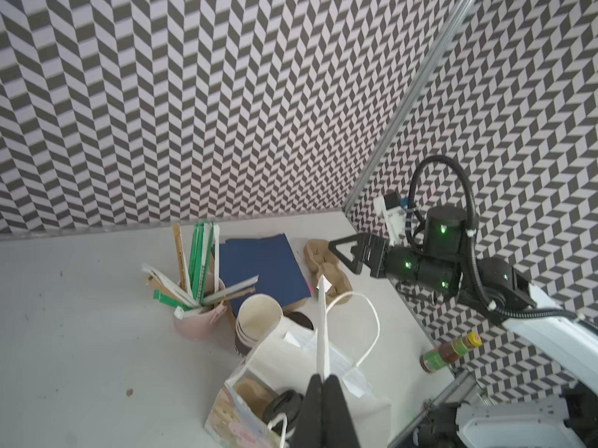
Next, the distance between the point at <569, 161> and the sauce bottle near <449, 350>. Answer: 0.522m
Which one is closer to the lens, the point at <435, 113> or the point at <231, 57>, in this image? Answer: the point at <231, 57>
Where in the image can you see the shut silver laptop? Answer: no shut silver laptop visible
